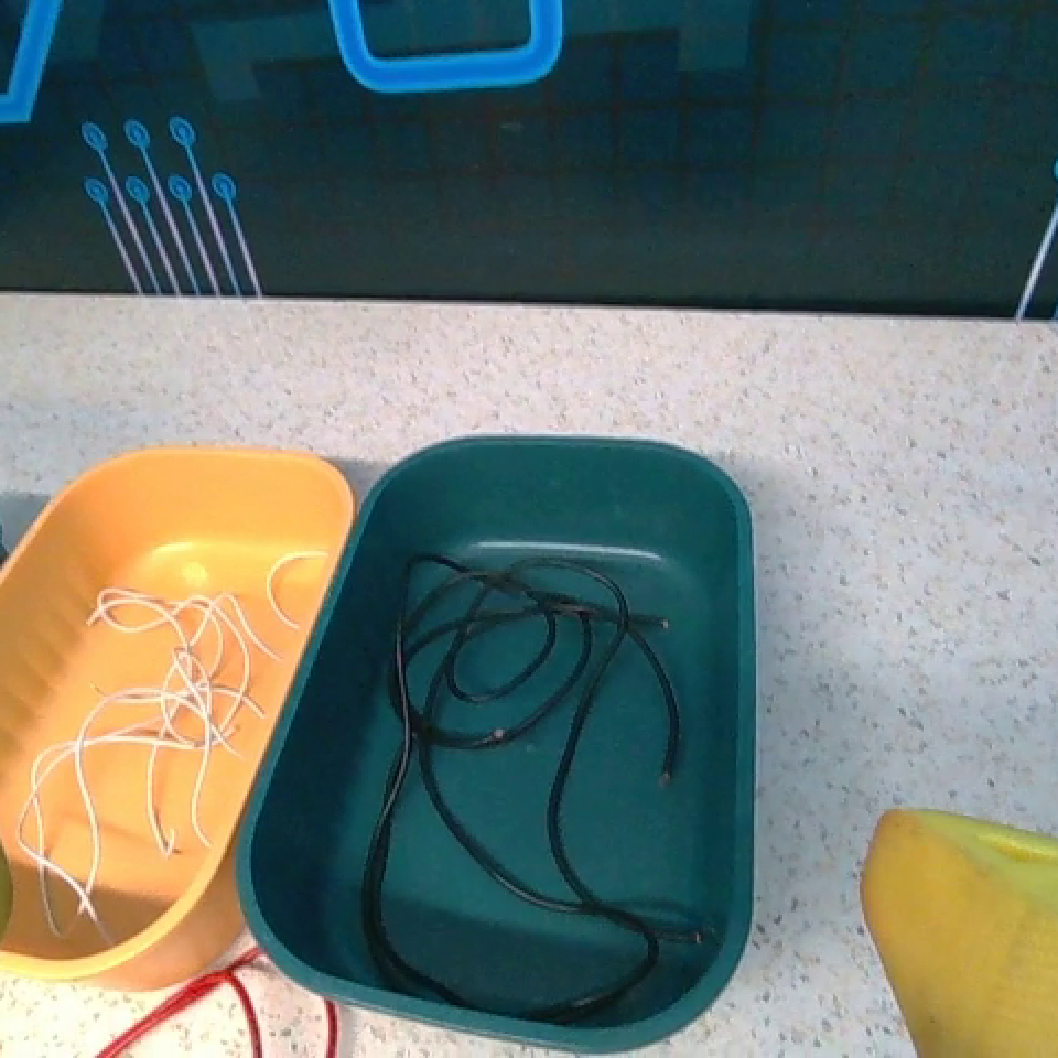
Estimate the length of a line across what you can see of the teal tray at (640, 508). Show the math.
True size ≈ 16.3 cm
Opposite edges: (276, 734), (754, 752)
Apparent size = √((754 − 276)² + (752 − 734)²) = 478 px
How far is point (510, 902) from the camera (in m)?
0.32
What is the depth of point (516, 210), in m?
0.54
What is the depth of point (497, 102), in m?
0.50
